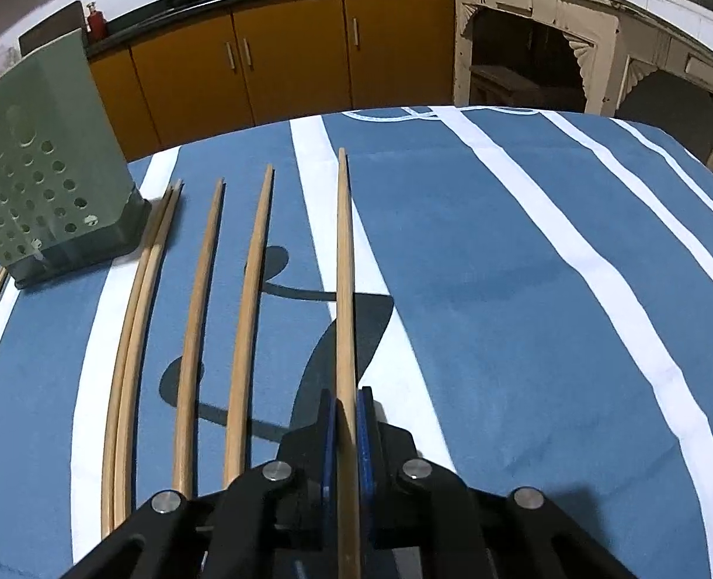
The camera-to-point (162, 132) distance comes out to 115.8 cm.
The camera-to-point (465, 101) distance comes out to 123.6 cm.
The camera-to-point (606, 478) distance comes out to 10.0 cm.
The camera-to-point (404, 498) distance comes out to 6.8 cm.
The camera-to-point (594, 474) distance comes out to 10.2 cm.
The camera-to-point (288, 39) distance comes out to 102.8 cm.
